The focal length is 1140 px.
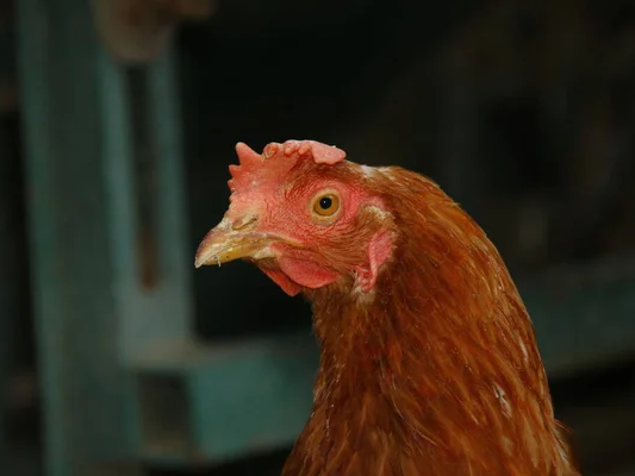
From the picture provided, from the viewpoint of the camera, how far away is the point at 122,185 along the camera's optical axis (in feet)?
9.99

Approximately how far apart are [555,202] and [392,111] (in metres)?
0.88

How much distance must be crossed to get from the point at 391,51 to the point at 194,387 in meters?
2.57

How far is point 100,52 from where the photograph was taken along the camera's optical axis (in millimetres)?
3029

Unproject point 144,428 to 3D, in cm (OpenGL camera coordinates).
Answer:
(-46, -51, -304)

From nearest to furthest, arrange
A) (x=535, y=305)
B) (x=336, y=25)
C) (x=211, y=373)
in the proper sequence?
1. (x=211, y=373)
2. (x=535, y=305)
3. (x=336, y=25)

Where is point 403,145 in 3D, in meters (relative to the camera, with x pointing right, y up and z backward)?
(0.40, 0.43, -5.31)

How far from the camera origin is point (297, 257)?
1667 mm

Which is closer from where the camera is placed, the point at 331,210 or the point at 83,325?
the point at 331,210

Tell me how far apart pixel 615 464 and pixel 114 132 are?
352cm

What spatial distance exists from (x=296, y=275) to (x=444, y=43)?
12.0 feet

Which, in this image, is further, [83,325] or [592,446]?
[592,446]

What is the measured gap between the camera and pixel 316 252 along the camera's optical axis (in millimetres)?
1655

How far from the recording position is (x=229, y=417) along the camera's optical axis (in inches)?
118

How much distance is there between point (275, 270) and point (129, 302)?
1420mm

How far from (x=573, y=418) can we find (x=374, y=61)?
2210mm

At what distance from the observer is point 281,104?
4.88 m

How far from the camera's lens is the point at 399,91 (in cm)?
526

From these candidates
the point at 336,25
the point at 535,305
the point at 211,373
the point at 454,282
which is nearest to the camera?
the point at 454,282

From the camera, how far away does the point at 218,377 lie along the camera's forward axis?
2977 mm

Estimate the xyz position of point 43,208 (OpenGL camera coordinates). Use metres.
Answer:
(-0.76, 0.08, -3.15)

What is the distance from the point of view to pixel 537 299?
3781mm
